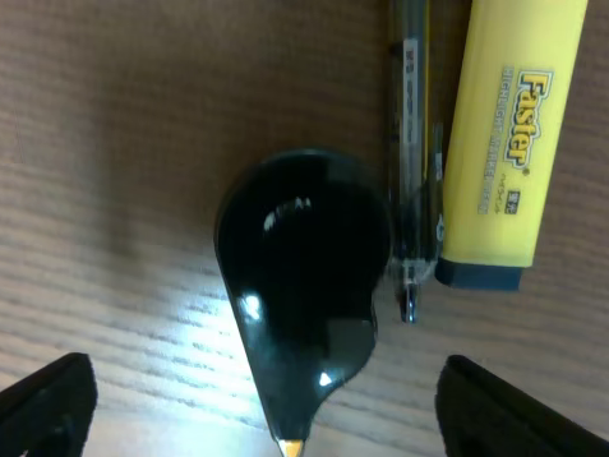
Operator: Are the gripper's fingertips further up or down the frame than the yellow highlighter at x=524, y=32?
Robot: In the frame, the gripper's fingertips appear further down.
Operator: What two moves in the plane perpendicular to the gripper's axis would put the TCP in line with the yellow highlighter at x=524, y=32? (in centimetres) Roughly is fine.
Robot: Shift 6 centimetres right and 7 centimetres up.
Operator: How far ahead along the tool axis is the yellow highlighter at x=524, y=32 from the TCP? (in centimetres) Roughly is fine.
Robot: I'd say 3 centimetres.
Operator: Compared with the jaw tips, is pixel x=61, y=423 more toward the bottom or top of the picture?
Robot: Pixel x=61, y=423 is closer to the bottom edge than the jaw tips.
